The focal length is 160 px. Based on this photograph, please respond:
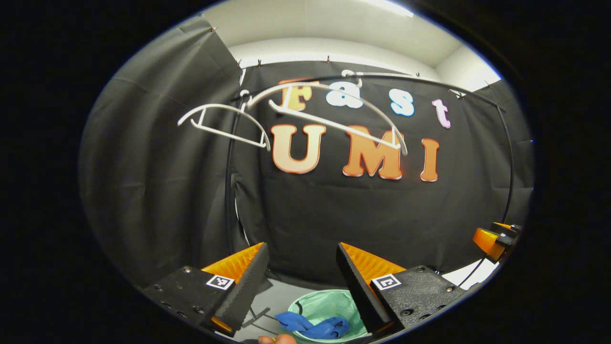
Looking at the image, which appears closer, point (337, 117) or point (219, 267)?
point (219, 267)

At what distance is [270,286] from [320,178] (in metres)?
0.925

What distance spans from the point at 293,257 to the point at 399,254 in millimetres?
696

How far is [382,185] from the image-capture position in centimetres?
75.0

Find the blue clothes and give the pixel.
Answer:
(311, 329)

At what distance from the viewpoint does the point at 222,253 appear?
696 millimetres

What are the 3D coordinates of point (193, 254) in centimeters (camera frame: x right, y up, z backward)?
(-53.1, -43.1, -48.1)

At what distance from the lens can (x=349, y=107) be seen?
2.526 ft

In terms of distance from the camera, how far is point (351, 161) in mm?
769

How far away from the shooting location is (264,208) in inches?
35.72

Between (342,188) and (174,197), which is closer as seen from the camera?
(174,197)

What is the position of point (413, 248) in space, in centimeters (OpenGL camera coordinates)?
(68.5, -53.0, -67.8)

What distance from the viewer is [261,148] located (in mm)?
894

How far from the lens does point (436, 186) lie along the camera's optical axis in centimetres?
63.9

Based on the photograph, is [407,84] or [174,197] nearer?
[174,197]

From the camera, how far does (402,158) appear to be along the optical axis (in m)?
0.715

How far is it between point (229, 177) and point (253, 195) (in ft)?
1.702

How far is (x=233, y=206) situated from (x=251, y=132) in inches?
20.80

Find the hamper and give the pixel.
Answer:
[330, 306]
